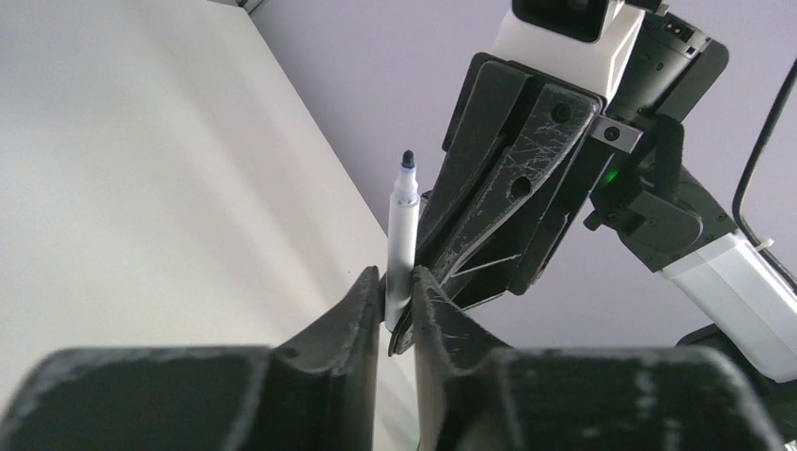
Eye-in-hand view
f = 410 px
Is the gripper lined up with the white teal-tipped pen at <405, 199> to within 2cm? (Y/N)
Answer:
N
